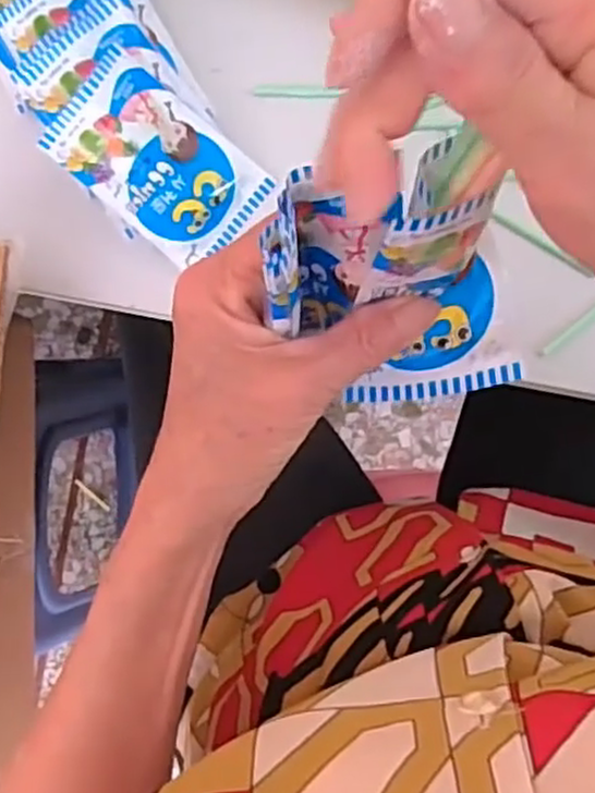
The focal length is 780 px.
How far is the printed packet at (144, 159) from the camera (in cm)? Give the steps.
Opposite edges: (76, 91), (243, 233)
Physical span ≈ 10.9 cm
Span in the image = √((243 − 76)² + (233 − 91)²) = 219 px
Distance = focal length × physical span ÷ span in the image = 780 × 10.9 ÷ 219 = 38.8 cm
